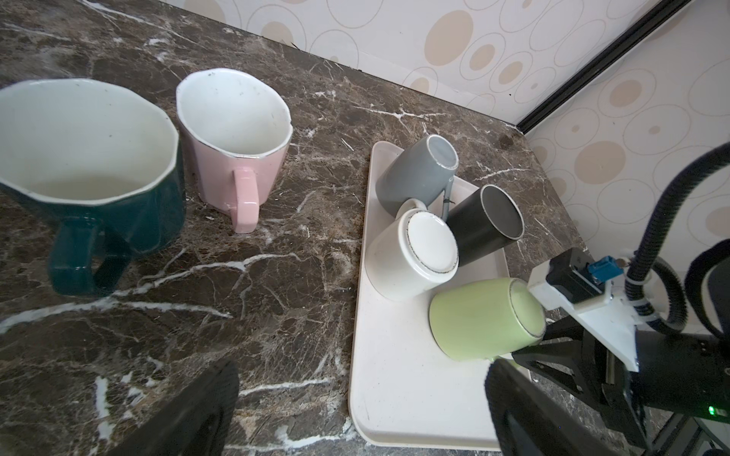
- What planar nudge makes the fingers point straight at the grey mug seen at (x=419, y=174) (cm)? A rough figure will do.
- 8cm to the right; 0cm up.
- What planar nudge makes the fingers point straight at the tray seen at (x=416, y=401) (cm)? A rough figure will do.
- 6cm to the right; 20cm down.
- With respect to the gripper, is the white mug seen at (x=411, y=255) located on the left or on the right?
- Right.
- Straight-line distance, gripper fingertips to the green mug seen at (x=487, y=315) (cm)? A rough figure will do.
- 23cm.
- How far must the jaws travel forward to reach the level of the grey mug seen at (x=419, y=174) (cm)? A rough figure will do.
- 25cm.
- From the fingertips, how far forward (along the gripper axis) is the tray (cm)? A rough figure will do.
- 11cm.
- How far past the fingertips, in the pointing direction, is the white mug seen at (x=411, y=255) (cm)? A rough figure will do.
- 16cm.
